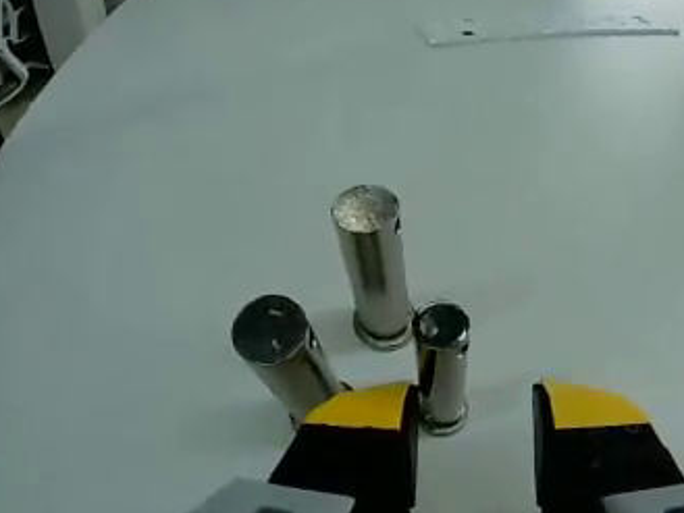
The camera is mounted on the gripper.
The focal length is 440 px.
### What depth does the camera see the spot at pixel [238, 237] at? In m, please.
0.215m

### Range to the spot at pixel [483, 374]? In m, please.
0.151m

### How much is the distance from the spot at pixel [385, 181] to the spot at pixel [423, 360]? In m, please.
0.137m

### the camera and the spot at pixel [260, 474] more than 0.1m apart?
Yes

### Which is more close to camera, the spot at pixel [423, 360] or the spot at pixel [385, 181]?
The spot at pixel [423, 360]

